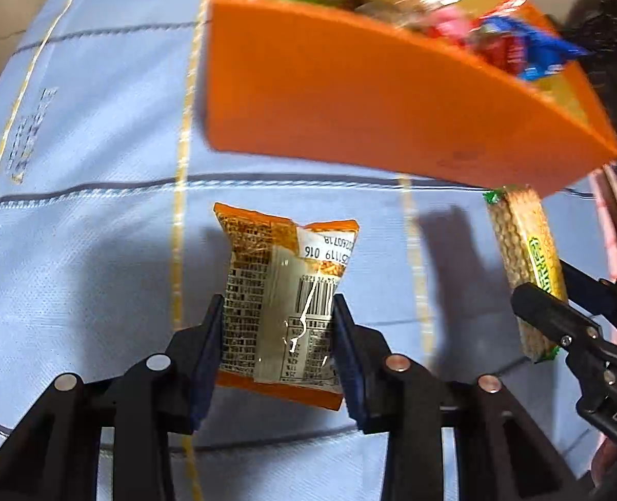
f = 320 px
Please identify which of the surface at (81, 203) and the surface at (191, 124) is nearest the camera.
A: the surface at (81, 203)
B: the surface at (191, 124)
A
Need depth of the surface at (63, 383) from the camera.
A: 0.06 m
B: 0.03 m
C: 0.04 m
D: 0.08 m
A
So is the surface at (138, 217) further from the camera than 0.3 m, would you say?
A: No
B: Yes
A
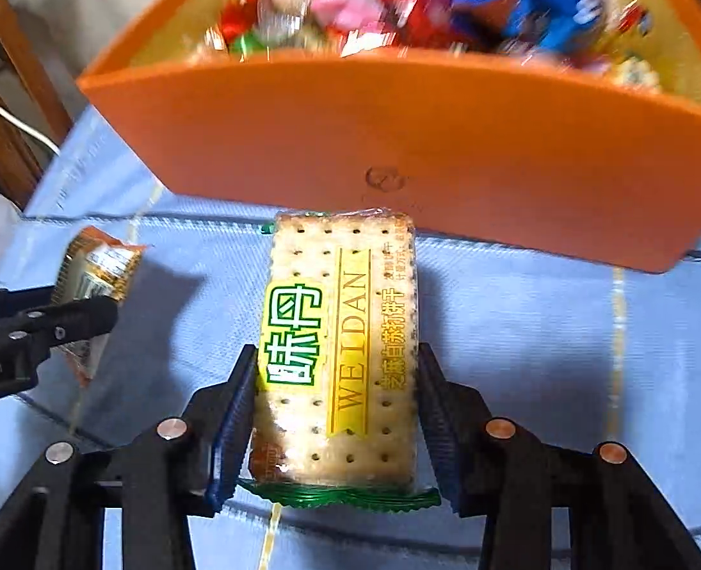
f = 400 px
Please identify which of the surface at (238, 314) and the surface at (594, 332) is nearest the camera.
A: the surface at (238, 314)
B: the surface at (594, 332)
B
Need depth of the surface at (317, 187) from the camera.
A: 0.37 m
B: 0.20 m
B
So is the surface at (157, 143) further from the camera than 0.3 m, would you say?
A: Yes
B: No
B
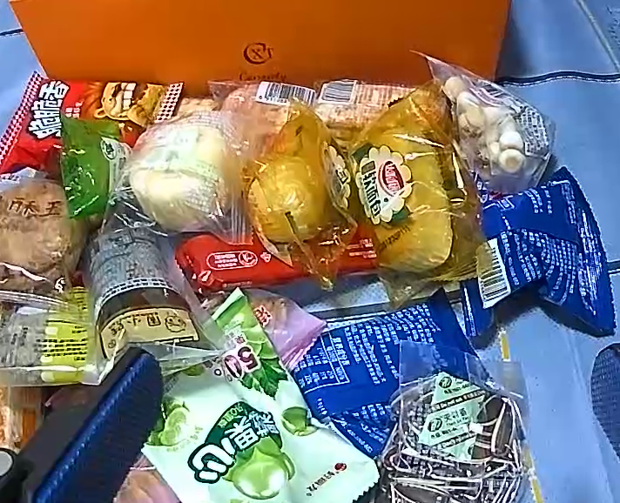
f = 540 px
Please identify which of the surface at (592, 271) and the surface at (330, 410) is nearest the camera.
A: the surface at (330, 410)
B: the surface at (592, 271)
A
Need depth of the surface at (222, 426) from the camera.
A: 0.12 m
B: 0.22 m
B
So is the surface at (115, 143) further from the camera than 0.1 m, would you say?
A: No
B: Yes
B
